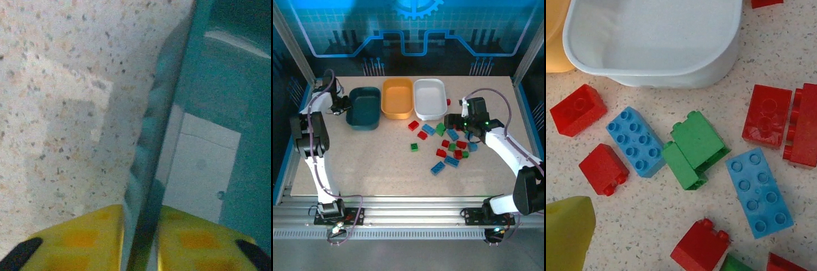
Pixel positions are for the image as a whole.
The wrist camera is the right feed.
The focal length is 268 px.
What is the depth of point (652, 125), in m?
0.268
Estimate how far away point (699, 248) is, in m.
0.204
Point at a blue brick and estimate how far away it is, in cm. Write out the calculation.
Pixel: (759, 192)
Opposite edges: (743, 153), (775, 232)
Size in the image = √((775 − 743)² + (232 − 153)²) = 85 px
Physical size ≈ 6.3 cm
Depth = focal length × physical size ÷ size in the image = 268 × 6.3 ÷ 85 = 19.9 cm
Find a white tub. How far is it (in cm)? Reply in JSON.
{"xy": [652, 5], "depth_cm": 30.9}
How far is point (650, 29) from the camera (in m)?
0.300
